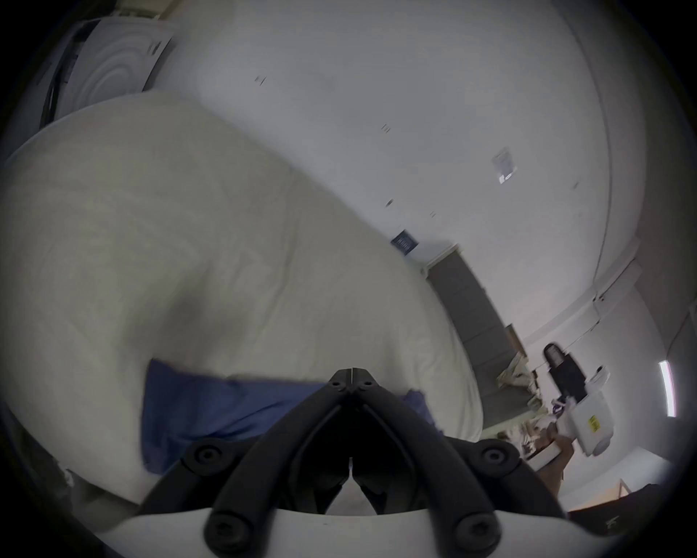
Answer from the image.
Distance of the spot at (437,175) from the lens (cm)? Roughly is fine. approximately 105 cm
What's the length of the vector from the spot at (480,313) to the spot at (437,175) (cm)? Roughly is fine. approximately 83 cm
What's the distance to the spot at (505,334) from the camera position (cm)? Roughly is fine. approximately 84 cm
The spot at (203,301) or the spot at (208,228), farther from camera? the spot at (208,228)
